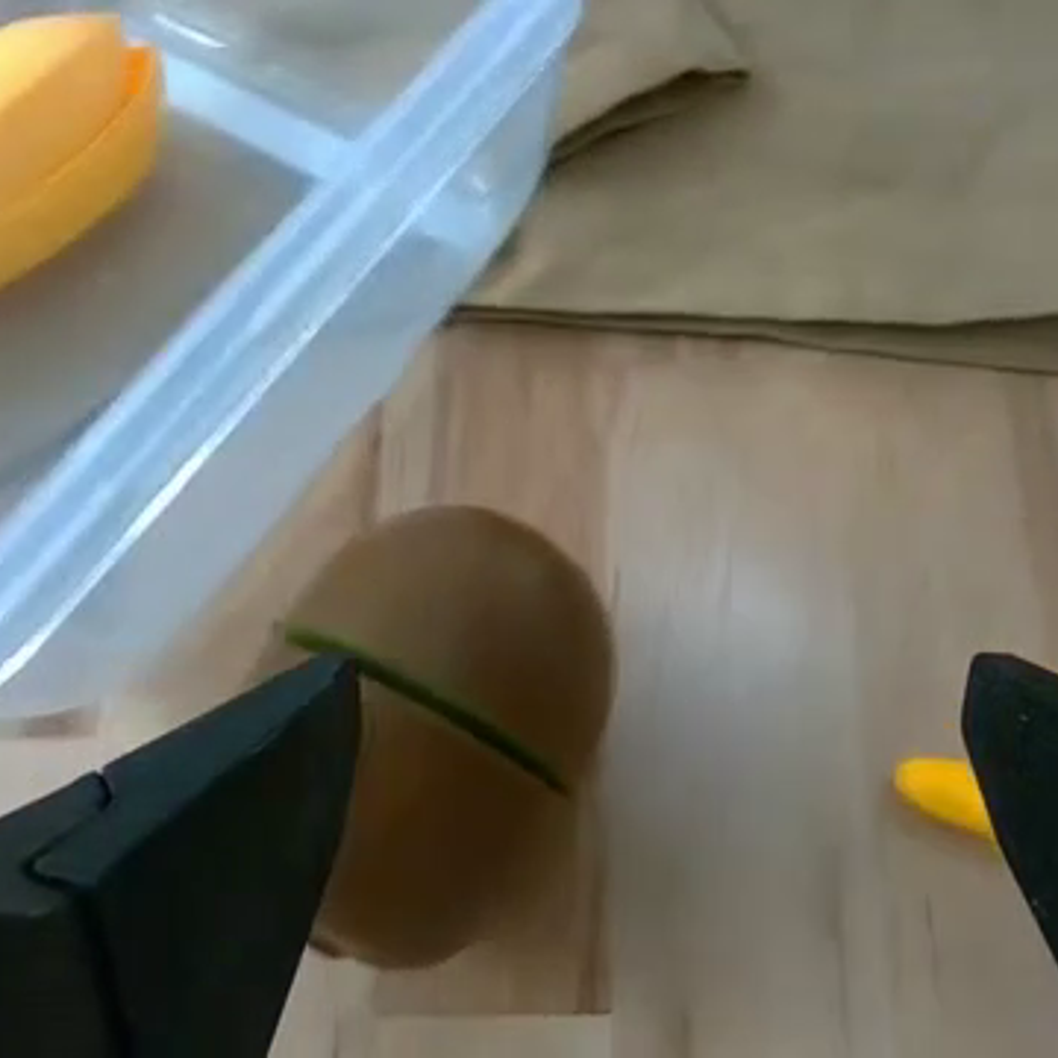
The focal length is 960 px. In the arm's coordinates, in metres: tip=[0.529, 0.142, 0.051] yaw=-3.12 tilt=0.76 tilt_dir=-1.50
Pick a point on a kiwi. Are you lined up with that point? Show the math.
Kiwi: pixel (459, 706)
Going straight down, the gripper lands at: (673, 784)
Error right in the picture ≈ -0.028 m
Error up in the picture ≈ 0.003 m
Picture right, in the arm's axes = (cos(yaw), sin(yaw)) = (cos(-3.12), sin(-3.12)) = (-1.000, -0.022)
Picture up, in the arm's axes = (-sin(yaw), cos(yaw)) = (0.022, -1.000)
Move = error right × picture right + error up × picture up = -0.028 × (-1.000, -0.022) + 0.003 × (0.022, -1.000) = (0.028, -0.002) m
Target = tip + move = (0.529, 0.142) + (0.028, -0.002) = (0.557, 0.140) m
Distance to move = √(0.028² + (-0.002)²) = 0.028 m
Lined up (within 0.02 m)? 0.028 ≥ 0.02, so no
